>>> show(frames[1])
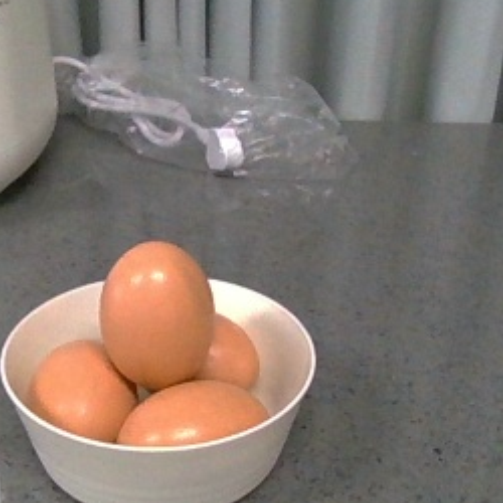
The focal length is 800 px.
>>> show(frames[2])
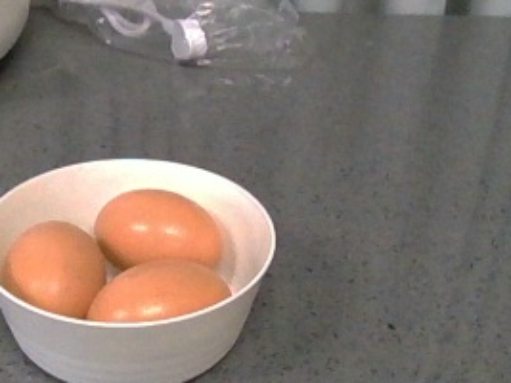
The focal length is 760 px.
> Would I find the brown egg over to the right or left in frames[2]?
left
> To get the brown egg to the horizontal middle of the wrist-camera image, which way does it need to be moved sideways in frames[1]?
right
